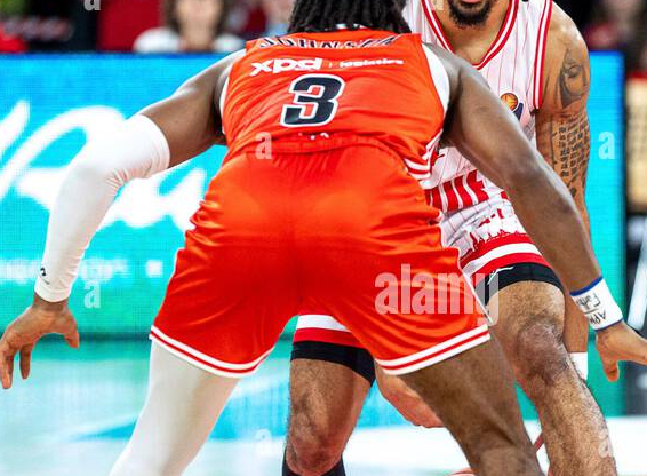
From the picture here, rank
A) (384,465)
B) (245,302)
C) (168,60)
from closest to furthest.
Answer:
(245,302)
(384,465)
(168,60)

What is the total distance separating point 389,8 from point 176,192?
355 inches

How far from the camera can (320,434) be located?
6.85 metres

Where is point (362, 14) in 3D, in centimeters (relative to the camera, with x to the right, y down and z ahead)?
(9, -52, 588)

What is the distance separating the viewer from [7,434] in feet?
38.0

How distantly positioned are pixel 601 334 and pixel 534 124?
139 cm

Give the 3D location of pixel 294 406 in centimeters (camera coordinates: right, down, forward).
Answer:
(-8, 46, 689)

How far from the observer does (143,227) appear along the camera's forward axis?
49.3 ft

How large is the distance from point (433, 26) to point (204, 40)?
26.3ft

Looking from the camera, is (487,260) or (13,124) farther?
(13,124)

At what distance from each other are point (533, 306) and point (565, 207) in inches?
36.1

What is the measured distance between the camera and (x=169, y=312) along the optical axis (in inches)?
219

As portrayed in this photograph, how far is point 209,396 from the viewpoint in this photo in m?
5.58

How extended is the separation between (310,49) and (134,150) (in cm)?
47

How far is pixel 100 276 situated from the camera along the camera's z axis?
49.9ft

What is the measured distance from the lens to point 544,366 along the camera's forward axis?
21.6 feet

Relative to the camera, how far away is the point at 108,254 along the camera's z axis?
597 inches

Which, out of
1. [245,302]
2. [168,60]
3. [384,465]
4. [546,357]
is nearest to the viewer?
[245,302]

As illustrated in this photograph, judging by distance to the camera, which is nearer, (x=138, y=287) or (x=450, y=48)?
(x=450, y=48)

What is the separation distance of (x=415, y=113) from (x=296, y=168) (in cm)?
31

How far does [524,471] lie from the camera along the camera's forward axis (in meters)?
5.50

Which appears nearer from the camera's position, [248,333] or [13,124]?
[248,333]

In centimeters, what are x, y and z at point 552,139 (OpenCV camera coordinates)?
(64, -28, 710)
